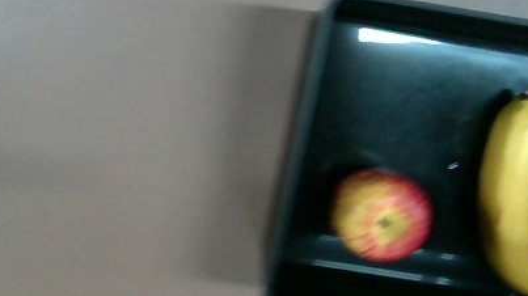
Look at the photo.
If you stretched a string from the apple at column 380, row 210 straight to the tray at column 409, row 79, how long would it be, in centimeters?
12.1 centimeters

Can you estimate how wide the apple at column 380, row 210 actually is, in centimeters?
7.6 centimeters

